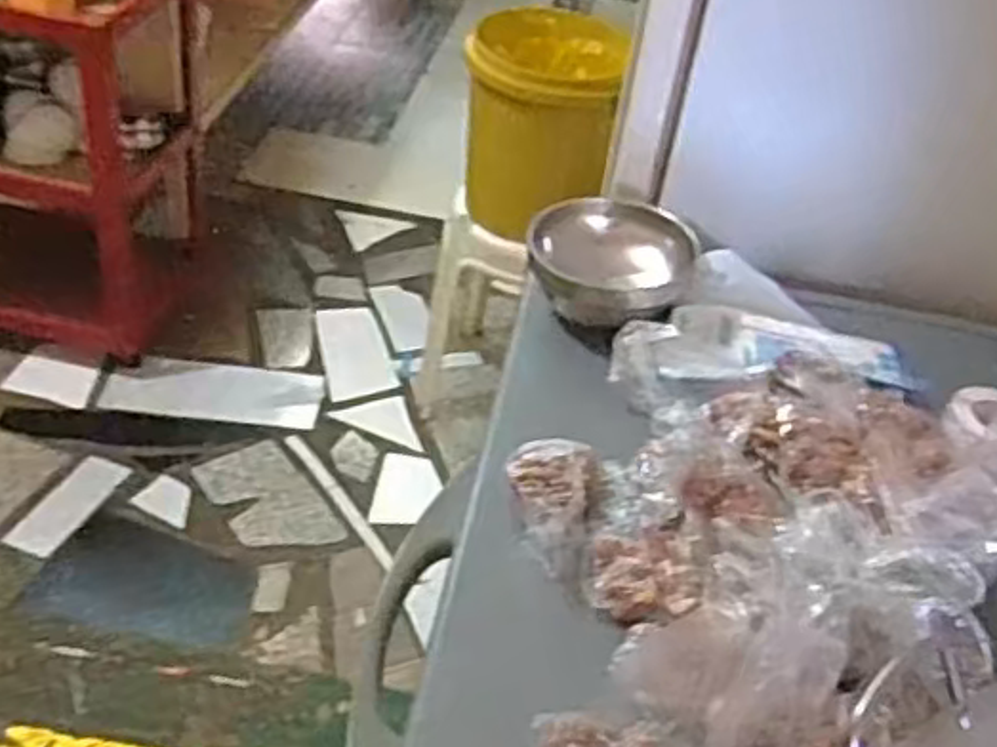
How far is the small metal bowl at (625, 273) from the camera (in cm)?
98.2
